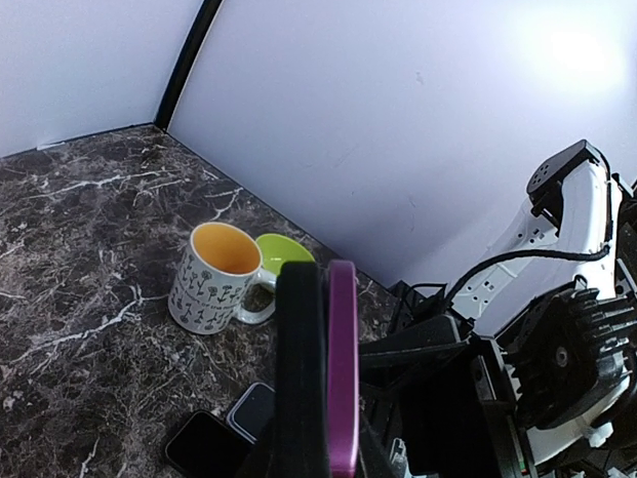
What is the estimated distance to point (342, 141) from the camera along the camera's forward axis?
731 millimetres

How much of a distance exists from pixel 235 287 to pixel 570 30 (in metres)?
0.75

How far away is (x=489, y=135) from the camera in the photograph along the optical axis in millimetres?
624

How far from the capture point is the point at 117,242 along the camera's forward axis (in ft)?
1.48

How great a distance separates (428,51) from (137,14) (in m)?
0.58

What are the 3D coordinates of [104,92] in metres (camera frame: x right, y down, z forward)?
(-0.445, -0.307, 0.598)

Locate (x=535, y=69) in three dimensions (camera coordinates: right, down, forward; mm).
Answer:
(425, -330, 542)

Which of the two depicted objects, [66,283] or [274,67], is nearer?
[66,283]

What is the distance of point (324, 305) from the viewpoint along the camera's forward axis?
0.300 ft

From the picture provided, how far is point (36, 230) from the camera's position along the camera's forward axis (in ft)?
1.24

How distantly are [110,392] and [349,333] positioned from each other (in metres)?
0.33

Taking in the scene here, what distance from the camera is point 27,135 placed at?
0.47 m

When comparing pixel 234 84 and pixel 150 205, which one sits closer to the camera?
pixel 150 205

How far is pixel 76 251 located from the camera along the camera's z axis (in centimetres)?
39.6

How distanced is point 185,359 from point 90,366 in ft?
0.37

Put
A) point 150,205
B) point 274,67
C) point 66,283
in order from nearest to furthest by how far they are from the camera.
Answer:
point 66,283, point 150,205, point 274,67

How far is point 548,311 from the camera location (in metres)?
0.10

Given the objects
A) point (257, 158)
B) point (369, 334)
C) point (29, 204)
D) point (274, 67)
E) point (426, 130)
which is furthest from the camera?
point (257, 158)

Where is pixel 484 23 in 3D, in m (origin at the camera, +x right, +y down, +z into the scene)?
(0.325, -0.418, 0.543)

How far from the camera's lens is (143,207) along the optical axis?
536 mm

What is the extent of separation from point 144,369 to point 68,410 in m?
0.10

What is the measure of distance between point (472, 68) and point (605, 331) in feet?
2.17
